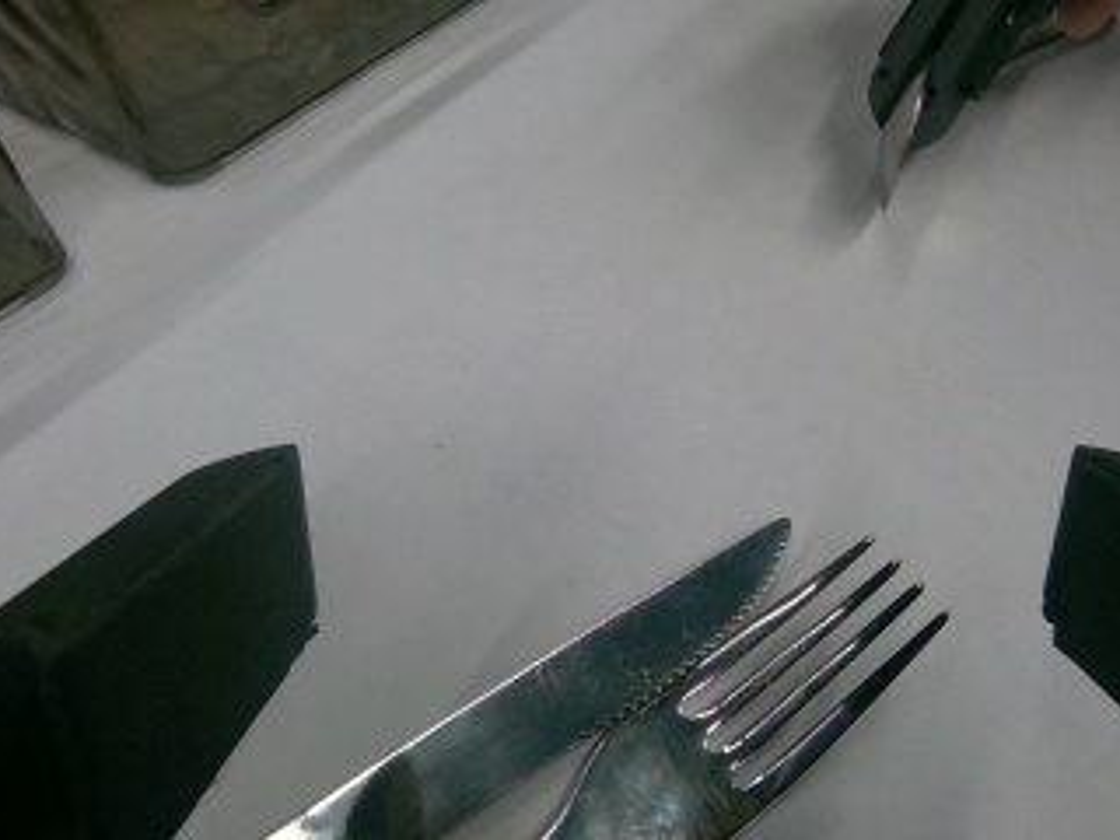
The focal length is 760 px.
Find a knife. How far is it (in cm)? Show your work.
Location: (586, 687)
Opposite edges: (521, 670), (568, 743)
Size in the image = √((568 - 521)² + (743 - 670)²) = 87 px
Real size ≈ 1.4 cm
Distance from the camera = focal length · real size / size in the image = 760 · 1.4 / 87 = 12.2 cm
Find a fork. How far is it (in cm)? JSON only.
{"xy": [673, 782], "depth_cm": 11.9}
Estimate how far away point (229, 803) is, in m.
0.113
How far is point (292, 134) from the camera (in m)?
0.212
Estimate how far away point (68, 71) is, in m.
0.180
